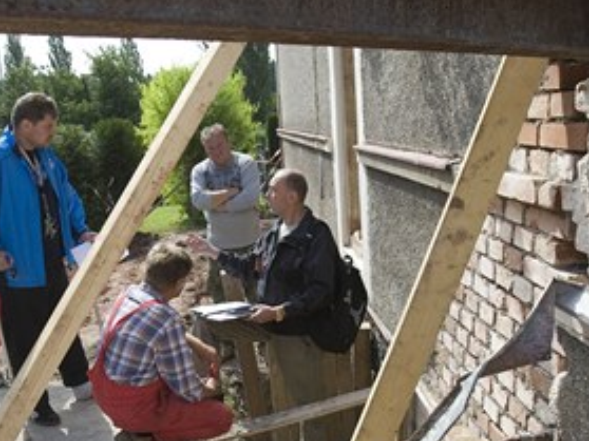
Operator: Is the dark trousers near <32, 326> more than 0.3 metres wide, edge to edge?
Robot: Yep
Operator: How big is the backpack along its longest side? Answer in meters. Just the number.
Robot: 0.50
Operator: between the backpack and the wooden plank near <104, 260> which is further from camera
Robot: backpack
